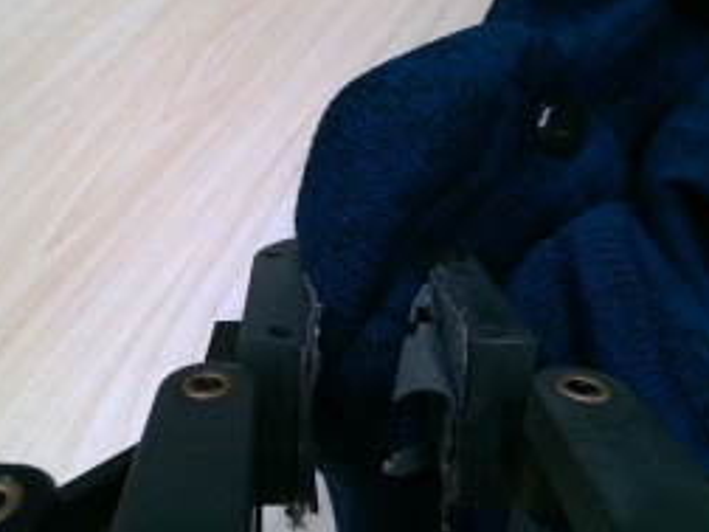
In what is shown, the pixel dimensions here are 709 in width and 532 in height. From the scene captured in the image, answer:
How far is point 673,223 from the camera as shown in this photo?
0.100 meters

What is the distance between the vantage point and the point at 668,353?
0.091m

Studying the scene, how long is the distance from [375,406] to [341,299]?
0.016 meters

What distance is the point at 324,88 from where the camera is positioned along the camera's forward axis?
0.260 metres

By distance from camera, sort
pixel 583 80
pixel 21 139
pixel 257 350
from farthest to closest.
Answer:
pixel 21 139, pixel 583 80, pixel 257 350

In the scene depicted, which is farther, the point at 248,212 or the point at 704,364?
the point at 248,212

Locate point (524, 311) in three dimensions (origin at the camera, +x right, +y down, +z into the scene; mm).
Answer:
(26, 7, 96)

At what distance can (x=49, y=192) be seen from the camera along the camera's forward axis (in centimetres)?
24.7

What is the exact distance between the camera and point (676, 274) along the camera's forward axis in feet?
0.321

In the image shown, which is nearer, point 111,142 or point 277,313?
point 277,313

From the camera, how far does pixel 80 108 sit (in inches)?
10.60

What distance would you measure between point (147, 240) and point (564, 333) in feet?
0.582

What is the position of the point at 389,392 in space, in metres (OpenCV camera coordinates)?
(0.005, 0.018, 0.089)

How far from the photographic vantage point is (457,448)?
0.260ft

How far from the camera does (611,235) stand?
9.4 centimetres

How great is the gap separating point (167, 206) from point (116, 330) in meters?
0.054

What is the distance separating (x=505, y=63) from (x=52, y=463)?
18.5 centimetres

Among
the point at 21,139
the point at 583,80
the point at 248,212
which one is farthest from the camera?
the point at 21,139

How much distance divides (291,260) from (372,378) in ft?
0.076

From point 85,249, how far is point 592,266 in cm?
19.8

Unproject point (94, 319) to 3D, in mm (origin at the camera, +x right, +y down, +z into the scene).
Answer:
(-95, 20, 217)

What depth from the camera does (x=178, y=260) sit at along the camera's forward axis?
22.5 centimetres

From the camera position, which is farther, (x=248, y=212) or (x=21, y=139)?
(x=21, y=139)
